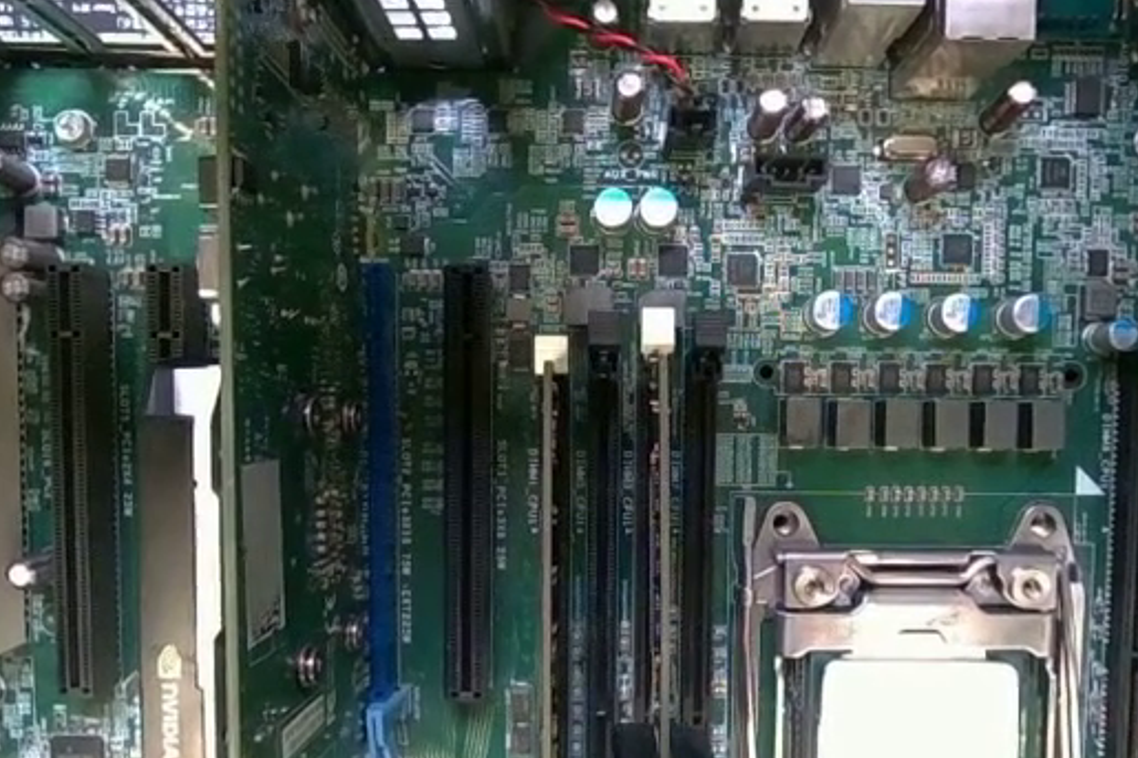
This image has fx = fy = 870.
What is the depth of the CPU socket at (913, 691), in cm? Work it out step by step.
Physical size ≈ 6.5 cm
Endpoints: (778, 691), (1079, 691)
Size in pixels = 1079 - 778 = 301 px
Depth = focal length * physical size / size in pixels = 870 * 6.5 / 301 = 18.8 cm
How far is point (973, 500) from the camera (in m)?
0.187
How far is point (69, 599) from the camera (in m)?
0.179
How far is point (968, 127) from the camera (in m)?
0.183
